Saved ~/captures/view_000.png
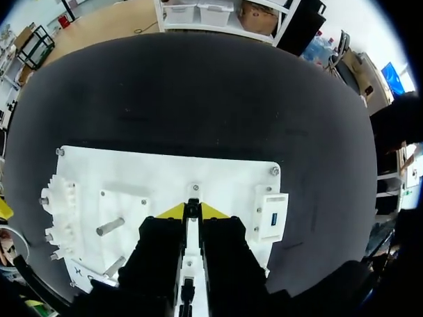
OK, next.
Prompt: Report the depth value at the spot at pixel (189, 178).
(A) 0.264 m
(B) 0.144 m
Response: (B) 0.144 m

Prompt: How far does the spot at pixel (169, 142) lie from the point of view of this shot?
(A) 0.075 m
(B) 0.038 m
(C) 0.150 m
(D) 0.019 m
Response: (C) 0.150 m

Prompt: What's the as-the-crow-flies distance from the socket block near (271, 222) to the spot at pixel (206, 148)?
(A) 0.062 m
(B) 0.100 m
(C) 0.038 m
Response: (B) 0.100 m

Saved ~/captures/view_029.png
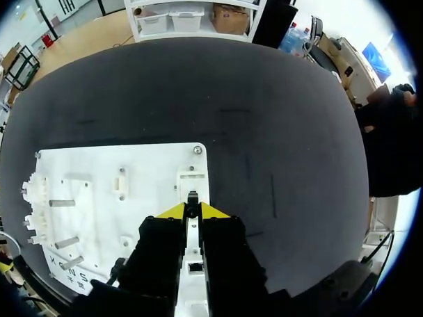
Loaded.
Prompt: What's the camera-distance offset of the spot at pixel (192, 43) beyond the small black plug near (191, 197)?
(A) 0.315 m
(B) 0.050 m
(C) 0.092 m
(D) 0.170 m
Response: (C) 0.092 m

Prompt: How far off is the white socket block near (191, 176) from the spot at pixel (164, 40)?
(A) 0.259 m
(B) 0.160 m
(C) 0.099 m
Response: (A) 0.259 m

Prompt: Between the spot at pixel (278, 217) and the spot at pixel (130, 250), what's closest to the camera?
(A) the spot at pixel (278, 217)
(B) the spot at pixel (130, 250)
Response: (B) the spot at pixel (130, 250)

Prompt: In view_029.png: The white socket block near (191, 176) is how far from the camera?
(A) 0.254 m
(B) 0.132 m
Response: (B) 0.132 m

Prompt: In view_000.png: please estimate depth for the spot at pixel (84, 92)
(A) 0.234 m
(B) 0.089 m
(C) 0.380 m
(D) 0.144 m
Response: (D) 0.144 m

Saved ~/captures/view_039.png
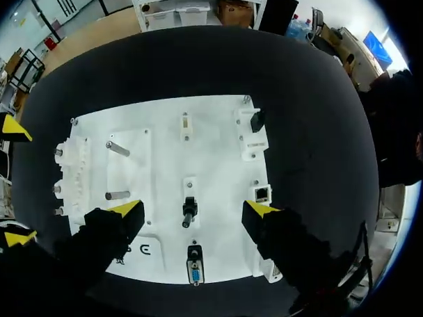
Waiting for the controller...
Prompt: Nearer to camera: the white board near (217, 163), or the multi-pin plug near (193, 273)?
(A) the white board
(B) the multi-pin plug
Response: (B) the multi-pin plug

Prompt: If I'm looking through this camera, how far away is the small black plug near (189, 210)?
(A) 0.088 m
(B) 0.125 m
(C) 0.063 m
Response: (B) 0.125 m

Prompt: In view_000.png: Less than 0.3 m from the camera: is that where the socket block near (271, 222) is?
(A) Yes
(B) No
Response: (A) Yes

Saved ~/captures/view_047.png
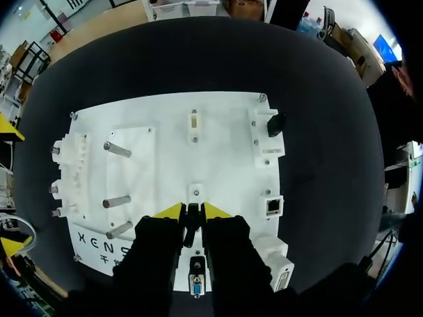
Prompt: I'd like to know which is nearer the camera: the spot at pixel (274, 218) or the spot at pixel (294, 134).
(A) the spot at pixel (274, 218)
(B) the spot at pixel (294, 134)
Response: (A) the spot at pixel (274, 218)

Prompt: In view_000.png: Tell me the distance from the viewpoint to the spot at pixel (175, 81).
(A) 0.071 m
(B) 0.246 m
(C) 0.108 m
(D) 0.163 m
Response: (D) 0.163 m

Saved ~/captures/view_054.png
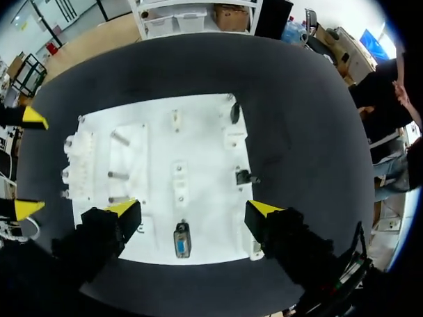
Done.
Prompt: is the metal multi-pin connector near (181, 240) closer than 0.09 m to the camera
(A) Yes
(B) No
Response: (B) No

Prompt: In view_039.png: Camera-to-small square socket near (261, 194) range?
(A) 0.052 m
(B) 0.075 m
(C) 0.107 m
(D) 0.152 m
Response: (D) 0.152 m

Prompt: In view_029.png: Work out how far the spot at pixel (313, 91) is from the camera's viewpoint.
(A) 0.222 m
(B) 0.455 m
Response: (A) 0.222 m

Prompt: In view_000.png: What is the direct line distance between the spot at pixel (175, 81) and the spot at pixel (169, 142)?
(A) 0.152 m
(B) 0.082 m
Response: (B) 0.082 m

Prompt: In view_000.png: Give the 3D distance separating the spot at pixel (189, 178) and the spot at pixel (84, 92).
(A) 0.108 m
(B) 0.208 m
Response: (B) 0.208 m

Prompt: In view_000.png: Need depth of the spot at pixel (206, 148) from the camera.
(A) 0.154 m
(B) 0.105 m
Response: (A) 0.154 m

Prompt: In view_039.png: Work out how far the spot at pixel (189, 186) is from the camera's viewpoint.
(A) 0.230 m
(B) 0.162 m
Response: (B) 0.162 m

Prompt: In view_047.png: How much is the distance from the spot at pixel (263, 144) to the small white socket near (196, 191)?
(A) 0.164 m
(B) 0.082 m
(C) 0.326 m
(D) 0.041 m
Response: (B) 0.082 m

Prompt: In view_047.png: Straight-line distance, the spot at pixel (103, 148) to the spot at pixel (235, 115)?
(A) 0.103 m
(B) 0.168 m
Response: (B) 0.168 m

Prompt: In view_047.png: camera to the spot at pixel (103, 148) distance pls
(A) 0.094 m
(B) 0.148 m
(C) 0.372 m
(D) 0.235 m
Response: (B) 0.148 m

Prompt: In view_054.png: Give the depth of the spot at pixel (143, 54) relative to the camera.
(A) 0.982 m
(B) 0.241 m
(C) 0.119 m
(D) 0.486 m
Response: (B) 0.241 m

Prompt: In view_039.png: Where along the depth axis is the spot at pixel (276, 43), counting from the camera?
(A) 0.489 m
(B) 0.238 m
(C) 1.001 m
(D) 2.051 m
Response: (B) 0.238 m

